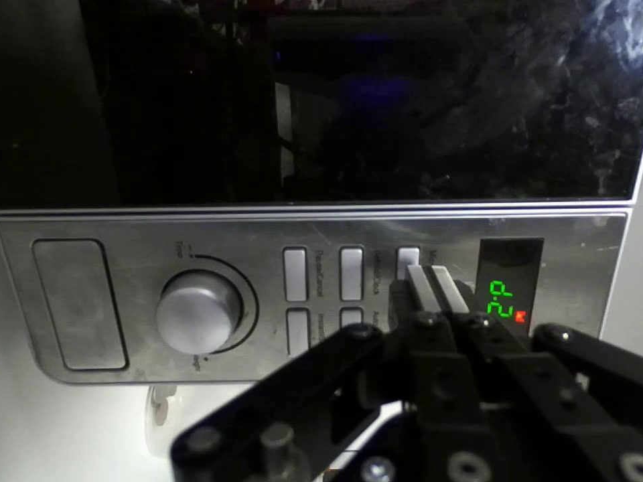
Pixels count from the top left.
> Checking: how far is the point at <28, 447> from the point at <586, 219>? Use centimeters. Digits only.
26.5
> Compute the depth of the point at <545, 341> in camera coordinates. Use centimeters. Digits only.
12.2
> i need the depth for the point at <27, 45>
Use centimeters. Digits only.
16.8
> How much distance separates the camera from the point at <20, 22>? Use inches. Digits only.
6.5
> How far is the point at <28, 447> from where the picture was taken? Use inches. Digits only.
9.3
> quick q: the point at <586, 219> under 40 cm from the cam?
yes
